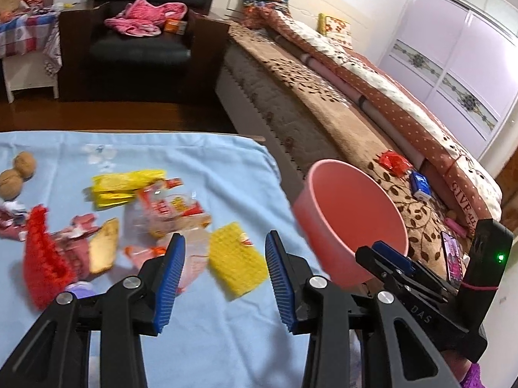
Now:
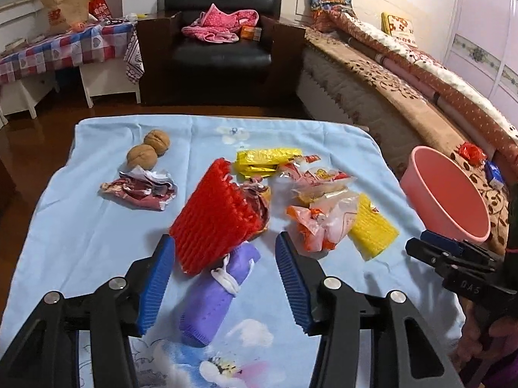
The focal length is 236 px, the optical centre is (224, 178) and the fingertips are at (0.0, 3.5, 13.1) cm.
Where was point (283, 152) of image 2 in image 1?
[142, 175]
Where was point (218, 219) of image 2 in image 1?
[37, 269]
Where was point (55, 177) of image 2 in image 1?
out of view
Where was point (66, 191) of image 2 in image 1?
out of view
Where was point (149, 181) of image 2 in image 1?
[8, 213]
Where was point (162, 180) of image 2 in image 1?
[19, 211]
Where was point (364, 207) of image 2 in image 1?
[233, 239]
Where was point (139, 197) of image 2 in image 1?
[3, 228]
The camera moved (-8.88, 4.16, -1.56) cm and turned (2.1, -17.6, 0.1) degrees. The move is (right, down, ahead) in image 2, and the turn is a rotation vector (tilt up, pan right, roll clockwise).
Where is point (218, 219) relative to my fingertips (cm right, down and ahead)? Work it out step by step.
Same point in image 1: (37, 269)
Lens distortion: too large to triangulate
Depth ≈ 16.8 cm
Right of the camera = (x − centre x) × depth ÷ focal length = (218 − 224) × 16.8 ÷ 236 = -0.4 cm
Down from the camera = (y − centre y) × depth ÷ focal length = (219 − 178) × 16.8 ÷ 236 = 2.9 cm
Offset = (right, down, depth) − fingertips = (-0.4, 2.9, 16.8) − (0.0, 3.5, 13.1) = (-0.4, -0.6, 3.7) cm
Would the fingertips close on that exact spot? no
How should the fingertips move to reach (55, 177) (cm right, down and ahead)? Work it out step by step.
Same point in image 1: out of view, so can't triangulate
Depth ≈ 24.1 cm
Right of the camera ≈ -21.3 cm
Down from the camera ≈ -0.1 cm
Offset = (right, down, depth) − fingertips = (-21.3, -0.1, 24.1) − (0.0, 3.5, 13.1) = (-21.3, -3.6, 11.0) cm
Would the fingertips close on that exact spot? no
